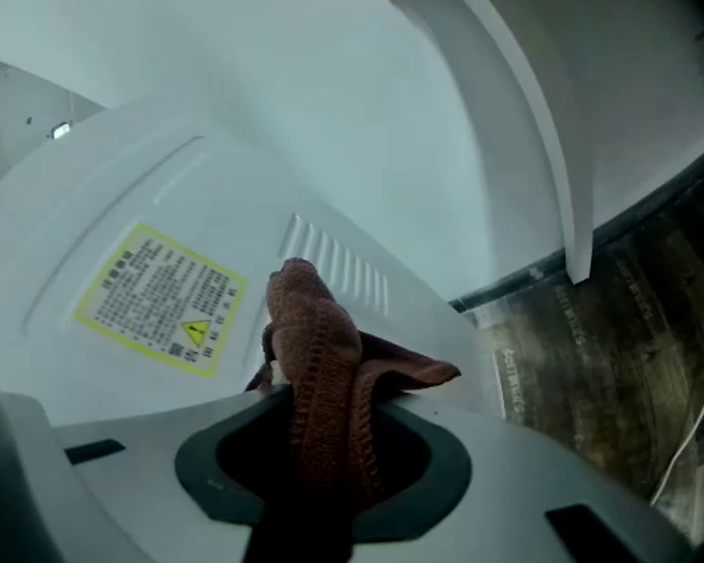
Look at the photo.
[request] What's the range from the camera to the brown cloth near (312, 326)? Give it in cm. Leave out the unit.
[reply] 9.5
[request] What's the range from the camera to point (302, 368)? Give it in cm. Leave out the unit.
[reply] 8.7
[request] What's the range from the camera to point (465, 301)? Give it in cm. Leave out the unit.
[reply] 63.9
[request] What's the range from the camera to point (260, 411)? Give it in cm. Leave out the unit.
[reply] 6.8
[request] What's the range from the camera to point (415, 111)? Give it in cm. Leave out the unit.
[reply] 25.6
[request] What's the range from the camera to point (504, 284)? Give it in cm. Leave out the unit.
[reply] 56.3
